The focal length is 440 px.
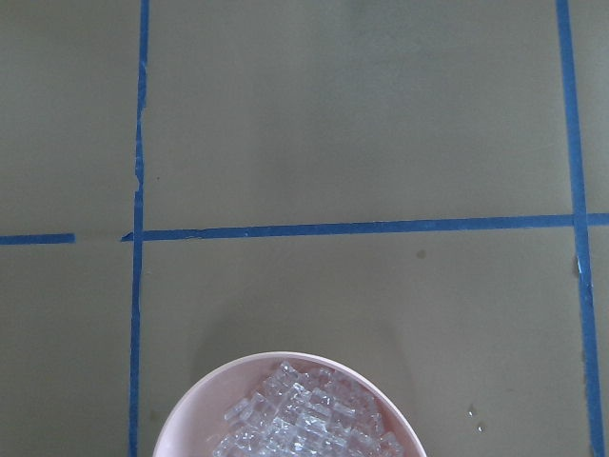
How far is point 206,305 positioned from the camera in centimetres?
42.4

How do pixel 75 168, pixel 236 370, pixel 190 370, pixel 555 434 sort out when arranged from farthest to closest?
pixel 75 168
pixel 190 370
pixel 555 434
pixel 236 370

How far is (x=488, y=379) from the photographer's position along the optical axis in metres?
0.370

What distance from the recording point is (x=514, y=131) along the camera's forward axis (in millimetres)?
385

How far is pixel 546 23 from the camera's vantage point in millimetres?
389

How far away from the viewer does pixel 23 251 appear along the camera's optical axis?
0.468 m

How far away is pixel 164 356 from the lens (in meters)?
0.427

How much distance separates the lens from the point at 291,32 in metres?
0.434

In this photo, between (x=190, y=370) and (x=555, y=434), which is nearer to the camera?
(x=555, y=434)

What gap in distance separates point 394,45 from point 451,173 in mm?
133

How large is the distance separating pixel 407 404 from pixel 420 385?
0.064 ft

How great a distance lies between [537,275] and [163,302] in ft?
1.123

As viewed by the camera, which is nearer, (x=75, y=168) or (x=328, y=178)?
(x=328, y=178)

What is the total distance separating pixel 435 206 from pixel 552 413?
19.5cm

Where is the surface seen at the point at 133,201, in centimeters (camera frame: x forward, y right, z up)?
(44.9, -17.5, 2.6)

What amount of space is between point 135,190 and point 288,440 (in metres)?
0.280

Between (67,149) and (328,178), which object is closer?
(328,178)

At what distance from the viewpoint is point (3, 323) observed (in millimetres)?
464

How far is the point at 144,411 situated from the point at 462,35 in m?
0.464

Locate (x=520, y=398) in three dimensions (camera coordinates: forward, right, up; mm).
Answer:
(364, 178, -142)

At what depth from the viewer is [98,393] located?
0.436 m

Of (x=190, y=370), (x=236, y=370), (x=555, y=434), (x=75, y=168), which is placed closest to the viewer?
(x=236, y=370)

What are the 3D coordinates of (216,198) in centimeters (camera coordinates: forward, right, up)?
(43.2, -8.8, 2.8)
